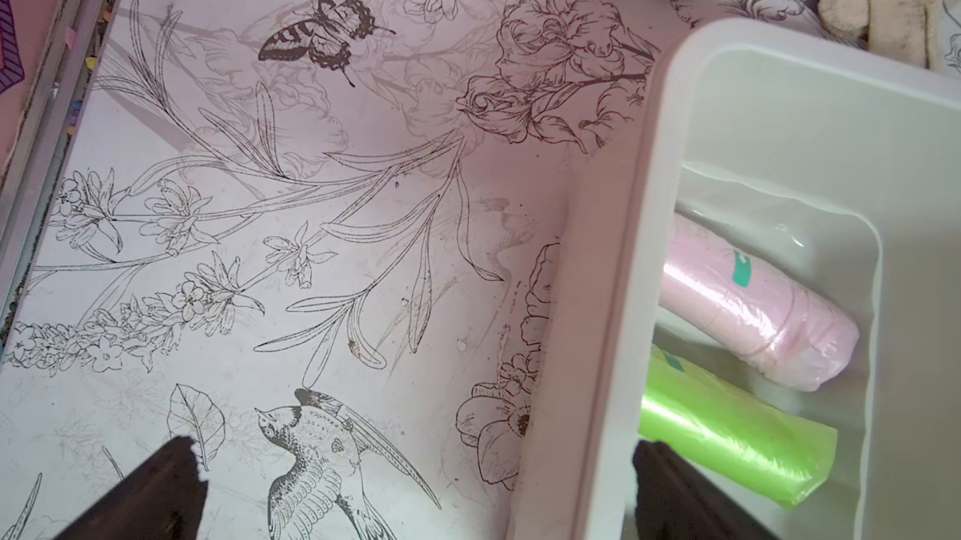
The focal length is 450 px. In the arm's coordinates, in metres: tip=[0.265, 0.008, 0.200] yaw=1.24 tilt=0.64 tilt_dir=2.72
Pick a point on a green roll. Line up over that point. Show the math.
Green roll: at (765, 447)
Where the gripper would land: (399, 353)
Offset right in the picture ~ 0.193 m
Offset up in the picture ~ -0.042 m
Picture right, in the arm's axes = (cos(yaw), sin(yaw)) = (cos(1.24), sin(1.24)) = (0.325, 0.946)
Picture up, in the arm's axes = (-sin(yaw), cos(yaw)) = (-0.946, 0.325)
Move = offset right * picture right + offset up * picture up = 0.193 * (0.325, 0.946) + (-0.042) * (-0.946, 0.325) = (0.102, 0.169) m
Target = tip + move = (0.265, 0.008) + (0.102, 0.169) = (0.367, 0.177) m
Distance to move = sqrt(0.102**2 + 0.169**2) = 0.197 m
Lined up already (within 0.02 m)? 0.197 >= 0.02, so no
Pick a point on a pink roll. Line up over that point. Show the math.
Pink roll: at (725, 291)
Where the gripper would land: (399, 353)
Offset right in the picture ~ 0.181 m
Offset up in the picture ~ 0.035 m
Picture right, in the arm's axes = (cos(yaw), sin(yaw)) = (cos(1.24), sin(1.24)) = (0.325, 0.946)
Picture up, in the arm's axes = (-sin(yaw), cos(yaw)) = (-0.946, 0.325)
Move = offset right * picture right + offset up * picture up = 0.181 * (0.325, 0.946) + 0.035 * (-0.946, 0.325) = (0.026, 0.183) m
Target = tip + move = (0.265, 0.008) + (0.026, 0.183) = (0.291, 0.191) m
Distance to move = sqrt(0.026**2 + 0.183**2) = 0.185 m
Lined up already (within 0.02 m)? 0.185 >= 0.02, so no
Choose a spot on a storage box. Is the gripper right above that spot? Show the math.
Storage box: at (899, 182)
Where the gripper would land: (399, 353)
Offset right in the picture ~ 0.240 m
Offset up in the picture ~ 0.082 m
Picture right, in the arm's axes = (cos(yaw), sin(yaw)) = (cos(1.24), sin(1.24)) = (0.325, 0.946)
Picture up, in the arm's axes = (-sin(yaw), cos(yaw)) = (-0.946, 0.325)
Move = offset right * picture right + offset up * picture up = 0.240 * (0.325, 0.946) + 0.082 * (-0.946, 0.325) = (0.000, 0.254) m
Target = tip + move = (0.265, 0.008) + (0.000, 0.254) = (0.265, 0.262) m
Distance to move = sqrt(0.000**2 + 0.254**2) = 0.254 m
Lined up (within 0.02 m)? 0.254 >= 0.02, so no
